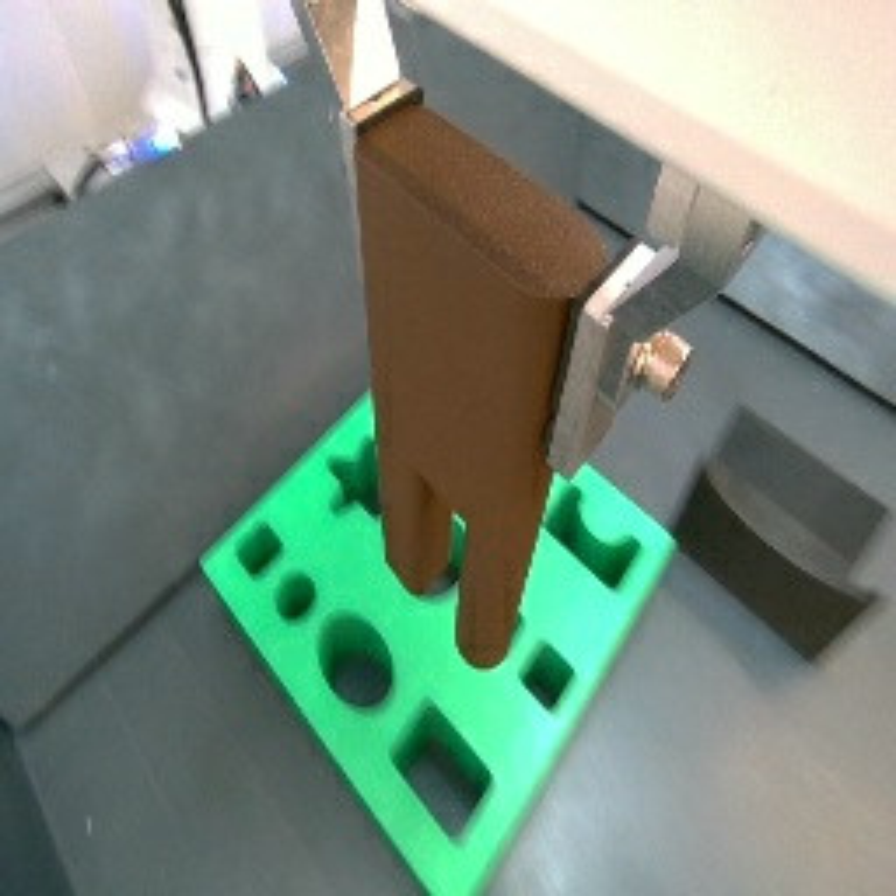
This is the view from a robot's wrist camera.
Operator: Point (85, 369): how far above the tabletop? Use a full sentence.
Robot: Point (85, 369) is 108 millimeters above the tabletop.
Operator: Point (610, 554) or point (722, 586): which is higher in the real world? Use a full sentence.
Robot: Of point (610, 554) and point (722, 586), point (610, 554) is higher.
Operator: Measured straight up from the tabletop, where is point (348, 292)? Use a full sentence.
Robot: Measured up from the tabletop, point (348, 292) is at 55 millimeters.
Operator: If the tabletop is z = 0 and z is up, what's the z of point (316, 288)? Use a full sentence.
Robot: Point (316, 288) is 69 millimeters above the tabletop.
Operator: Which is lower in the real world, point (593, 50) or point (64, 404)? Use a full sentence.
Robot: Of point (593, 50) and point (64, 404), point (64, 404) is lower.
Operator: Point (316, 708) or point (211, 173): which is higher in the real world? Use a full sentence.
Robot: The one that's higher is point (211, 173).
